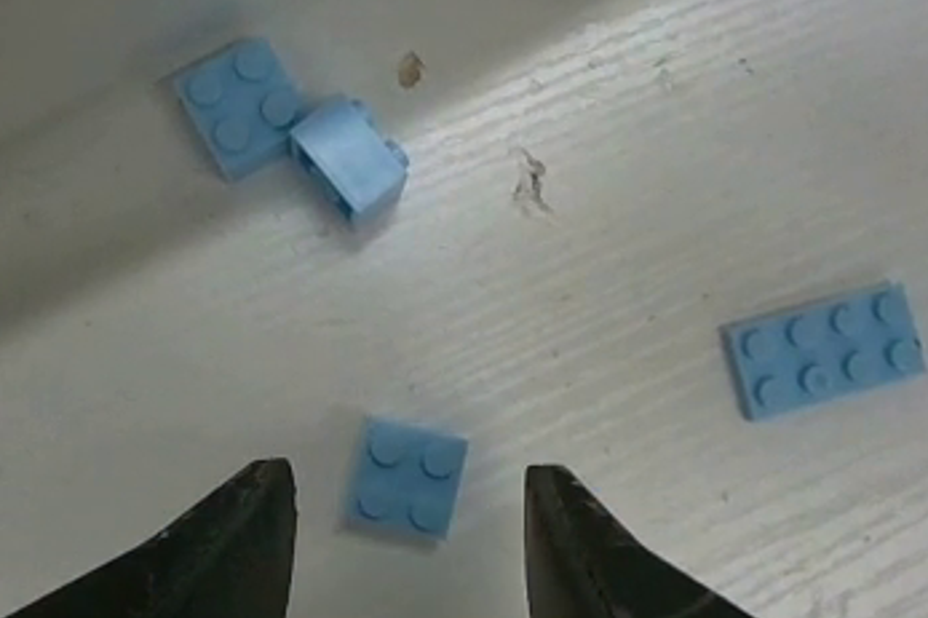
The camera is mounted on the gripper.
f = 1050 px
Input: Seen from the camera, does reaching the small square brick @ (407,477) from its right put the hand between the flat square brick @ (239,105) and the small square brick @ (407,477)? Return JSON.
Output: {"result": "no"}
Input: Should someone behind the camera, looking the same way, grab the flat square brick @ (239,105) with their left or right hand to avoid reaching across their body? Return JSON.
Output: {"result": "left"}
